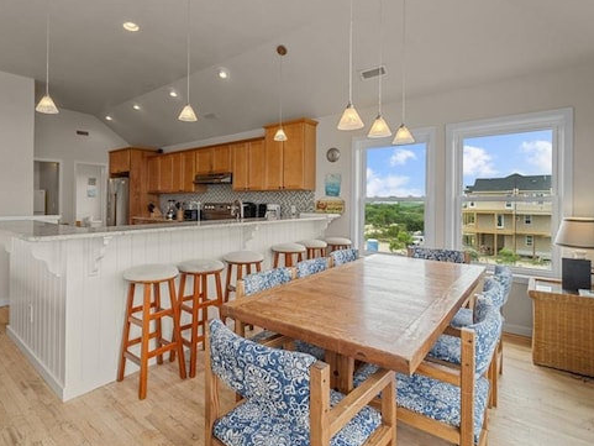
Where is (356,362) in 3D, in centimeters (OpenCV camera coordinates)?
(38, 93, 225)

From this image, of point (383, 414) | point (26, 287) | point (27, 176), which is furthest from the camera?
point (27, 176)

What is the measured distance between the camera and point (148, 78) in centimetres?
451

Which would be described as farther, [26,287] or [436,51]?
[436,51]

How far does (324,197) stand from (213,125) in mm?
2556

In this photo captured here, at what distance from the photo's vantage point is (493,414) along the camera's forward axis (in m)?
2.35

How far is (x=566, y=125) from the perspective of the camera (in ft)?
11.0

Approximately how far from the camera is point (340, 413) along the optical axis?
1.08 metres

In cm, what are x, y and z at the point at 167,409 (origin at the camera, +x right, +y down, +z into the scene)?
(-87, 123, 209)

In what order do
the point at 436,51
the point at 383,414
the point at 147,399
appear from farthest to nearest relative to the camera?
the point at 436,51 → the point at 147,399 → the point at 383,414

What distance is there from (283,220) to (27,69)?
13.1 ft

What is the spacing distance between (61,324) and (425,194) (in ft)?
13.1

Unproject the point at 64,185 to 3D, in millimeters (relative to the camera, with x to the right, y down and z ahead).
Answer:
(-4801, -764, 6070)

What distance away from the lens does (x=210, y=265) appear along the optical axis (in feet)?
8.87

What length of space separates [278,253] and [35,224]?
8.04ft

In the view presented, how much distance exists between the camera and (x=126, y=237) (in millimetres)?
2393

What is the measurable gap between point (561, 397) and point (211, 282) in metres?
2.85

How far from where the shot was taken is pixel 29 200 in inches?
161

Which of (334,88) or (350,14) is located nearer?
(350,14)

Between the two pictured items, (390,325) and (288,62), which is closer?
(390,325)

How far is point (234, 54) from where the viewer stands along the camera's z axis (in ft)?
12.7

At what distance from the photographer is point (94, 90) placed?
4.90 meters

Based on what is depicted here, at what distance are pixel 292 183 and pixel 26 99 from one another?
13.0 ft
